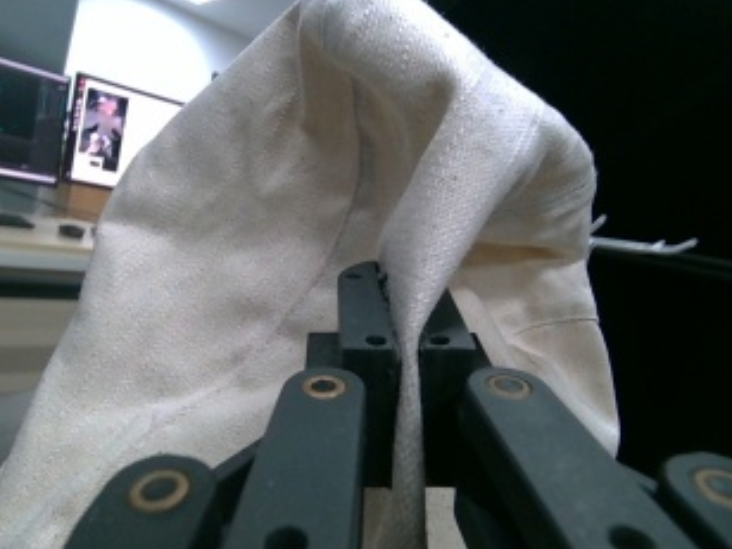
Operator: Measure the straight-line distance from point (355,305) to point (186,48). In feet, please.
Robot: 15.5
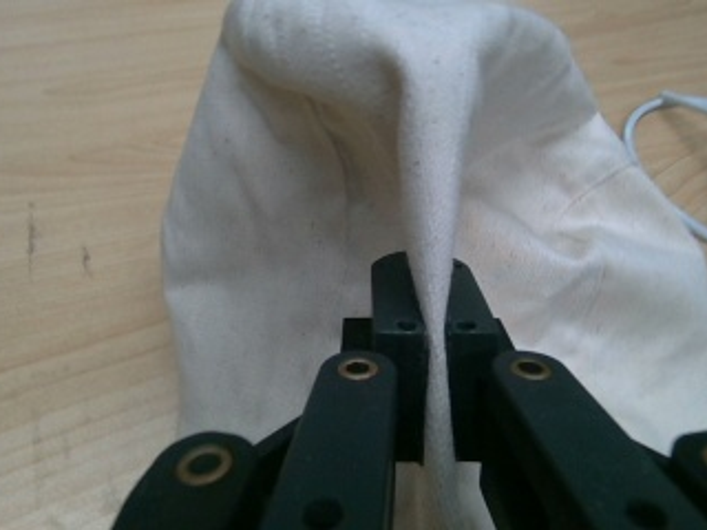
Operator: Measure the straight-line distance from point (180,85) to point (204,473). In feet, please.
Robot: 0.9
